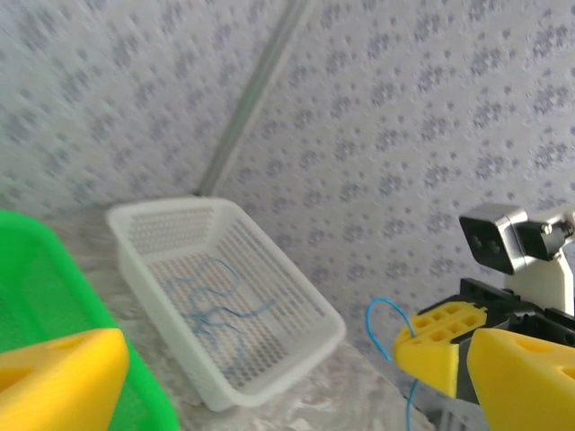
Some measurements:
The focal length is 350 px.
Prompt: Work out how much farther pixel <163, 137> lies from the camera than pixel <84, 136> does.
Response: 14 centimetres

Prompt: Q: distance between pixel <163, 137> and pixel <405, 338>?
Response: 60 centimetres

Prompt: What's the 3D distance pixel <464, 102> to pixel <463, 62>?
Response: 7 centimetres

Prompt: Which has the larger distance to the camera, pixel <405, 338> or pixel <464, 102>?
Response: pixel <464, 102>

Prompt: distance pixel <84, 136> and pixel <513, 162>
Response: 70 centimetres

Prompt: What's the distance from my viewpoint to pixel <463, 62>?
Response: 59 centimetres

